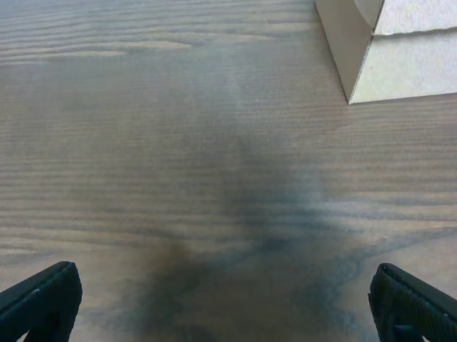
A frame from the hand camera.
how far in front of the tool tip is the box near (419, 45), along the approach
Report lengths in centimeters.
=> About 13.1 cm.
What planar nudge makes the fingers point straight at the box in centimeters?
=> Right by 12.0 cm, then up by 5.7 cm.
